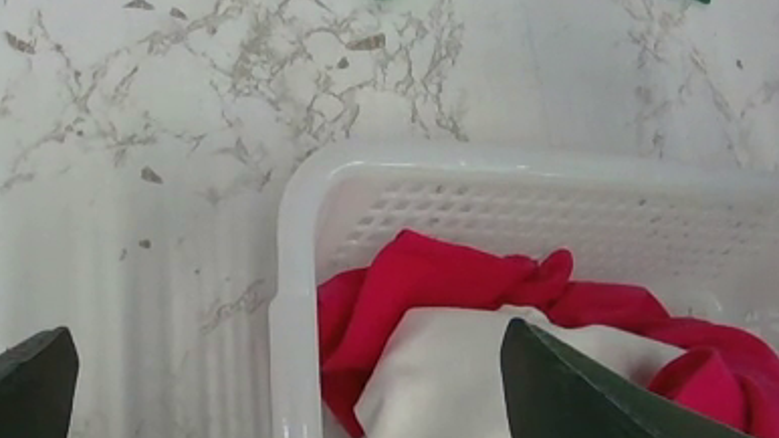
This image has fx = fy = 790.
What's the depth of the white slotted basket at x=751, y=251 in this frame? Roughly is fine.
42 cm

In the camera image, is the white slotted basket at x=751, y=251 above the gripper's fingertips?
yes

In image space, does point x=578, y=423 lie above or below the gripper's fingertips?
below

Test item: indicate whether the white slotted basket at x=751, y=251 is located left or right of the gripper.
right

